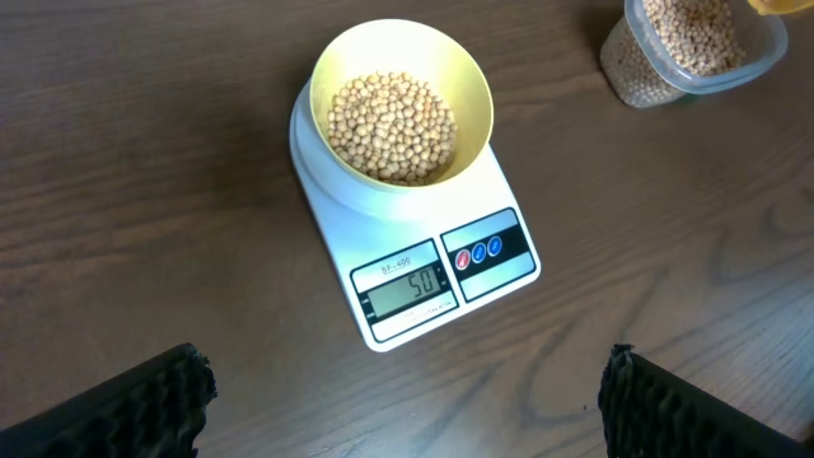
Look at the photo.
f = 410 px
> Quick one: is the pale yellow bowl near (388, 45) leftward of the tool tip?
yes
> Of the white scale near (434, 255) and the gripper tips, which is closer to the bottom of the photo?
the gripper tips
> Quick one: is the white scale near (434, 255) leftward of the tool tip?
no
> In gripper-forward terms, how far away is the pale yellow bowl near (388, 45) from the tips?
244 millimeters
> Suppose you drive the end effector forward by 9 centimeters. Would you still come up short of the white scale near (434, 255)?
yes
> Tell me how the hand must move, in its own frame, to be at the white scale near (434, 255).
right: 18 millimeters, down: 80 millimeters, forward: 197 millimeters
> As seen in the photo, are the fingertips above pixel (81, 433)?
yes
